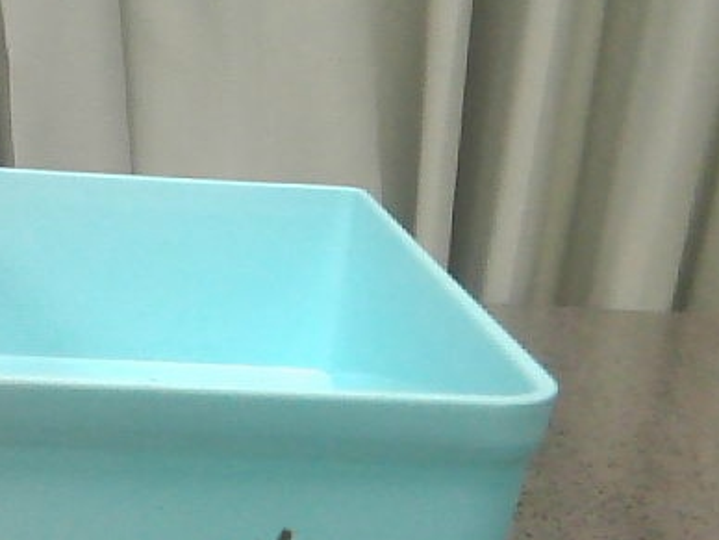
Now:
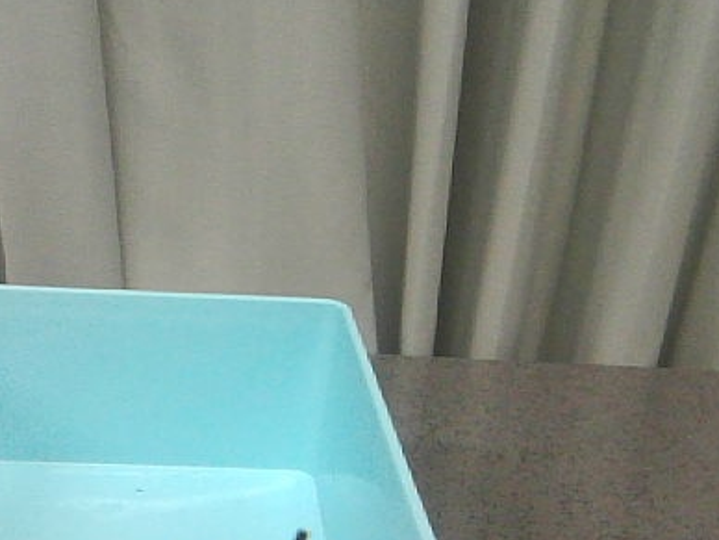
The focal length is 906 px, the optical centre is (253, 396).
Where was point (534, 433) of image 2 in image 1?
[550, 355]
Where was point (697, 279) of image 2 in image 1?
[708, 226]
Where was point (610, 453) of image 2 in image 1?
[628, 370]
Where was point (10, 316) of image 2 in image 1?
[23, 201]
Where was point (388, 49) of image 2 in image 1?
out of view
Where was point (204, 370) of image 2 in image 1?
[219, 261]
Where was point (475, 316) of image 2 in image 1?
[486, 263]
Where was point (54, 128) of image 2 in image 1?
[69, 56]
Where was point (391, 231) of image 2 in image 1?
[403, 172]
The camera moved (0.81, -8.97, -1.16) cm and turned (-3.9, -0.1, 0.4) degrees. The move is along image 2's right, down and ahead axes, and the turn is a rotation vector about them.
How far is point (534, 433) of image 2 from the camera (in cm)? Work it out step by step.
Same point in image 1: (550, 355)
Lens distortion: small
Corrected for the turn = (550, 355) rotated by (3.9, 0.1, -0.4) degrees = (553, 291)
Parallax in y = 291 - 433 = -142 px
Pixels from centre = 291 - 396 = -105 px
Depth = (focal length * move down - pixels from centre * move ahead) / parallax = (906 * (-8.97) - (-105) * (-1.16)) / (-142) = (-8126.82 - 121.8) / (-142) = -8248.62 / (-142) = 58.1 cm
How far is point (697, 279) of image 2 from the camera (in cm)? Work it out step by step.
Same point in image 1: (708, 226)
Lens distortion: small
Corrected for the turn = (708, 226) rotated by (3.9, 0.1, -0.4) degrees = (716, 158)
Parallax in y = 158 - 279 = -121 px
Pixels from centre = 158 - 396 = -238 px
Depth = (focal length * move down - pixels from centre * move ahead) / parallax = (906 * (-8.97) - (-238) * (-1.16)) / (-121) = (-8126.82 - 276.08) / (-121) = -8402.9 / (-121) = 69.4 cm
